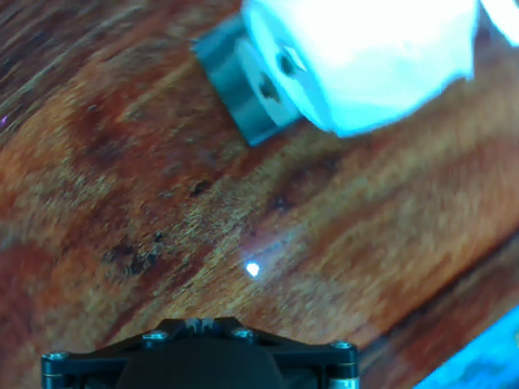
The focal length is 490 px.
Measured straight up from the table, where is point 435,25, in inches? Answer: 4.4
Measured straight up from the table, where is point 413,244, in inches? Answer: 0.0
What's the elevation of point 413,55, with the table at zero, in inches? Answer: 4.3
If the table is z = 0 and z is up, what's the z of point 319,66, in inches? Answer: 4.7
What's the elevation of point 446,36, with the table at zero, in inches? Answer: 4.2
